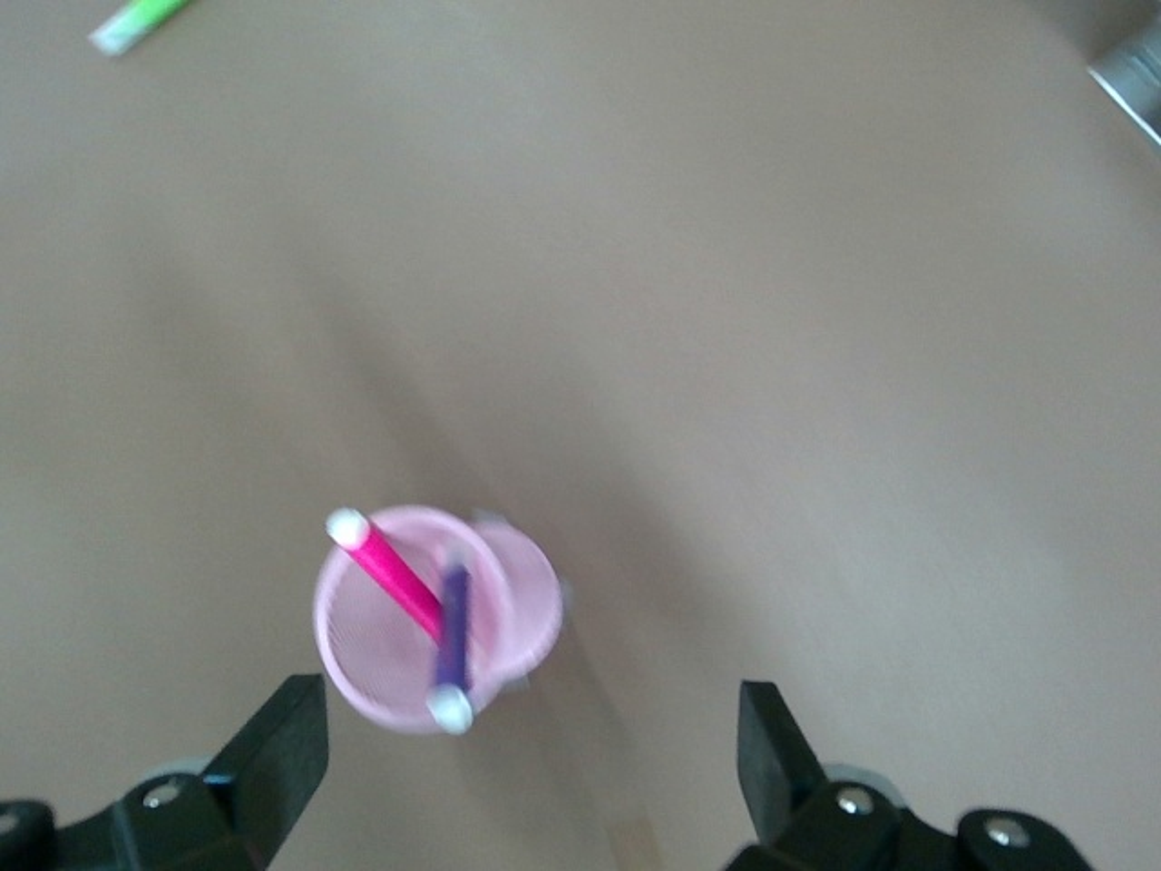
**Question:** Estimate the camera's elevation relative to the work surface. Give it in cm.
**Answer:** 38 centimetres

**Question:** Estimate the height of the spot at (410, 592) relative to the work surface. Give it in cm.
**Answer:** 9 centimetres

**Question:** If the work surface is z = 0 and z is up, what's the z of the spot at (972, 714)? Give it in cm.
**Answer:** 0 centimetres

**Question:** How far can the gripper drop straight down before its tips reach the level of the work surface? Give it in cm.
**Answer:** 21 centimetres

